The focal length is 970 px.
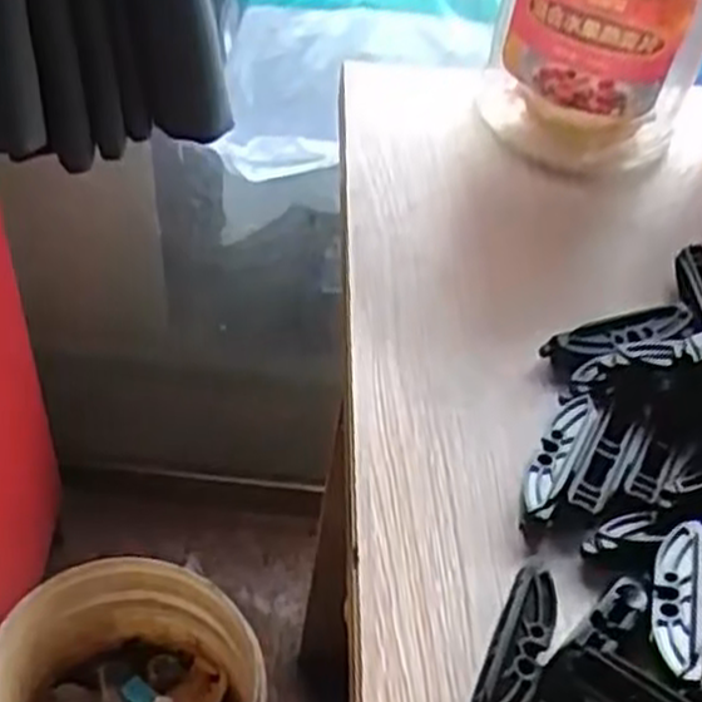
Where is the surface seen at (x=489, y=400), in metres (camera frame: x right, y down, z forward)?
(0.066, 0.025, 0.471)

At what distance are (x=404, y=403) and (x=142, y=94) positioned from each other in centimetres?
33.6

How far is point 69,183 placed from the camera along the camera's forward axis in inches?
38.82

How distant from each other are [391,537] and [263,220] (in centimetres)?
76.7

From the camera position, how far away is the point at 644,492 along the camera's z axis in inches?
16.39

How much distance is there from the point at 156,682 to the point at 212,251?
50.6 centimetres

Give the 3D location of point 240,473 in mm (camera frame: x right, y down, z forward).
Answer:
(-142, 157, 1228)

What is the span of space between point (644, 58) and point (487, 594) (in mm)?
308

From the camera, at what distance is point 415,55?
117.3cm

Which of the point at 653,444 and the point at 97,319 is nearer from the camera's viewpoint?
the point at 653,444

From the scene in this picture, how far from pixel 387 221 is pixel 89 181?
53.9cm

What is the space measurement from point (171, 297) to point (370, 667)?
0.920 m

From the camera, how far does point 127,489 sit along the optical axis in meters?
1.237

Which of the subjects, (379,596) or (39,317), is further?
(39,317)

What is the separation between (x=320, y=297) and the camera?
1288 mm

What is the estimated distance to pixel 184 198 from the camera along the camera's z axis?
1.027 m

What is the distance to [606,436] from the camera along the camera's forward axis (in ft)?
1.416

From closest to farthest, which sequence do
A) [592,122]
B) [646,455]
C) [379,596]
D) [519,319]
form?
[379,596], [646,455], [519,319], [592,122]

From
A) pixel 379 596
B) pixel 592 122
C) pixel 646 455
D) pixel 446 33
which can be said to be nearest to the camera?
pixel 379 596

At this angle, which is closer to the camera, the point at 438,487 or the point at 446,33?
the point at 438,487

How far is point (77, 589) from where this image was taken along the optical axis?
954 mm

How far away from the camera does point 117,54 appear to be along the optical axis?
626 mm

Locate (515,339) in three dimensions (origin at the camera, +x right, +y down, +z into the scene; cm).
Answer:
(8.2, -0.5, 50.0)
